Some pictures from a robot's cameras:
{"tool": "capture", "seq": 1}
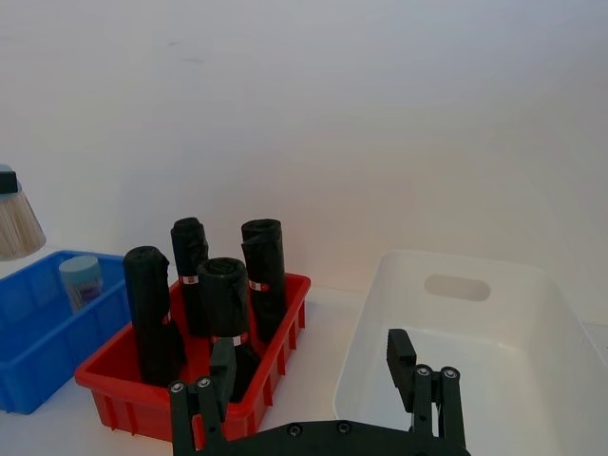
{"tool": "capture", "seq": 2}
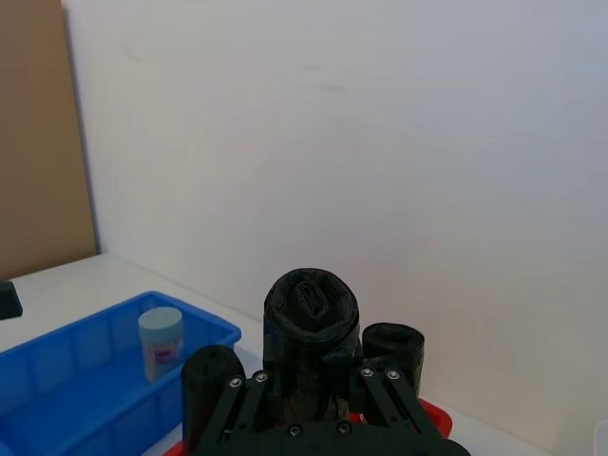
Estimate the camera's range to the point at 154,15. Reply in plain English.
Its depth is about 56.4 centimetres.
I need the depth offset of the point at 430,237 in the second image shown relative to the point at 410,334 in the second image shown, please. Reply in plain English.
The point at 430,237 in the second image shown is 11.6 centimetres farther back.
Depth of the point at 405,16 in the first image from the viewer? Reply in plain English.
Close to 44.8 centimetres.
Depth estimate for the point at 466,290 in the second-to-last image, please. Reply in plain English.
47.4 centimetres from the camera.
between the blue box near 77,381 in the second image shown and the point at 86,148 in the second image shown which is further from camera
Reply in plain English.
The point at 86,148 in the second image shown is farther.
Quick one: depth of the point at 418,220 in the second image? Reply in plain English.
Approximately 40.4 centimetres.
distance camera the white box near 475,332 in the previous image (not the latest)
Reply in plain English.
About 47.9 centimetres from the camera.
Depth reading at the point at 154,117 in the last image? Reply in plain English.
62.4 centimetres from the camera.
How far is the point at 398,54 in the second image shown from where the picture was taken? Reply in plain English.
Close to 37.8 centimetres.
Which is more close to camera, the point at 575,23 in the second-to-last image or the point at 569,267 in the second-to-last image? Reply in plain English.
Pretty sure it's the point at 575,23 in the second-to-last image.
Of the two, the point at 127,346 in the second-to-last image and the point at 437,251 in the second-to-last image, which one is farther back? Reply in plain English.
The point at 437,251 in the second-to-last image is deeper.
